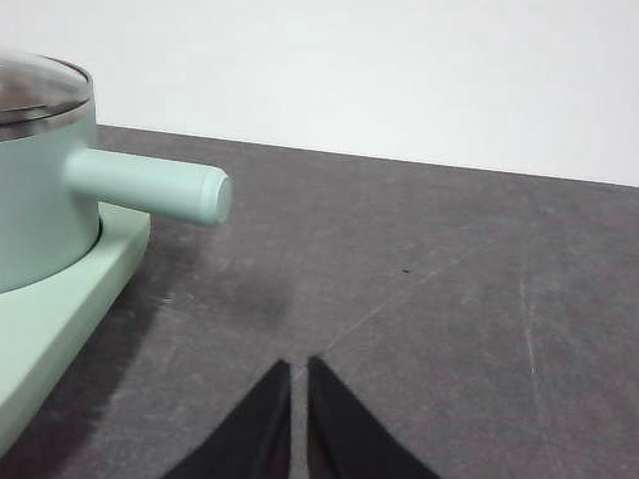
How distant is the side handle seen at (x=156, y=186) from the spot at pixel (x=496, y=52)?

about 20.6 inches

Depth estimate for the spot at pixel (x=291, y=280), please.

about 17.3 inches

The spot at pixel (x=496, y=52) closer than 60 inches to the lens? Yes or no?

yes

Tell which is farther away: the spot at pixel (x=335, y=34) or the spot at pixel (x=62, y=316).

the spot at pixel (x=335, y=34)

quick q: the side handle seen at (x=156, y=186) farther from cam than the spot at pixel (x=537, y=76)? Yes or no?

no

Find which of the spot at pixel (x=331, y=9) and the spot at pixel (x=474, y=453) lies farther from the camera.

the spot at pixel (x=331, y=9)

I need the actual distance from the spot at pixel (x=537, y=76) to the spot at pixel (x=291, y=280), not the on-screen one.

about 17.2 inches

